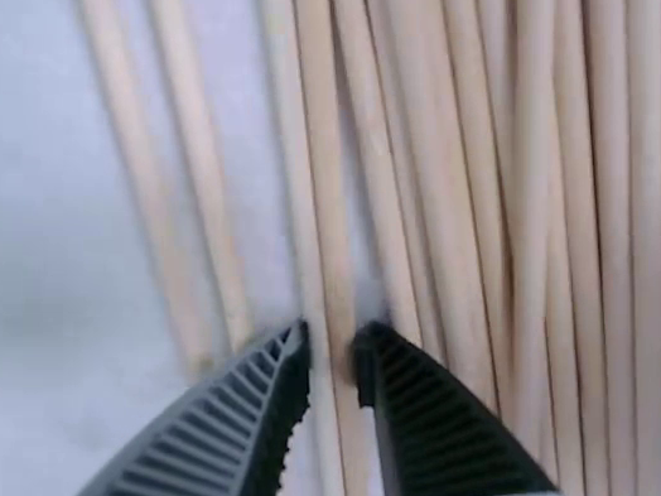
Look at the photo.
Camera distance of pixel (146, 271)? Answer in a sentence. The depth of pixel (146, 271) is 12.4 centimetres.
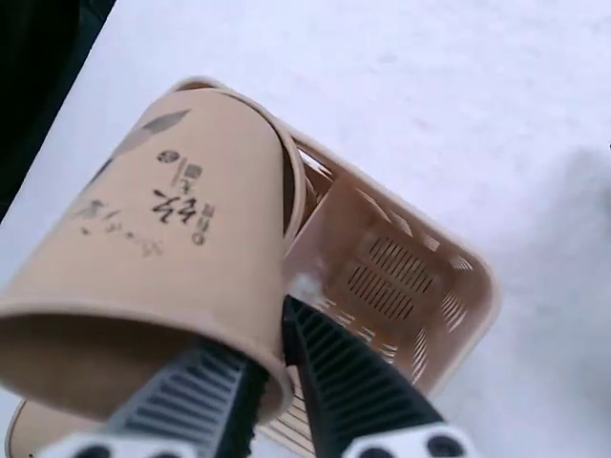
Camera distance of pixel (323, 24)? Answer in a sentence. The depth of pixel (323, 24) is 32.8 centimetres.
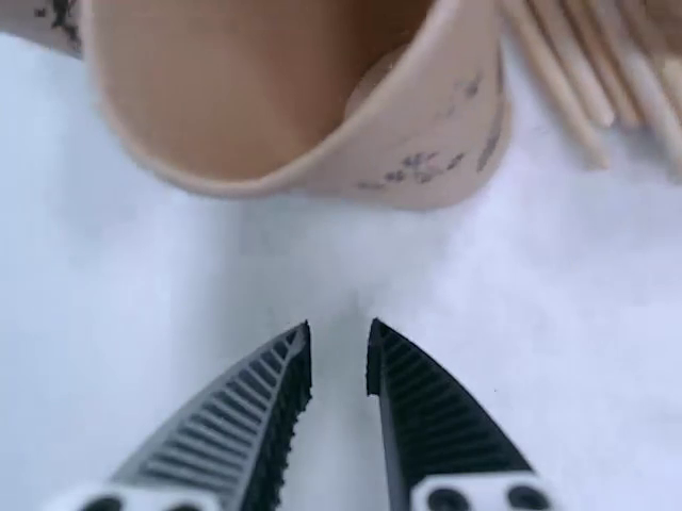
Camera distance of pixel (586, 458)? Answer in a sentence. The depth of pixel (586, 458) is 11.7 centimetres.
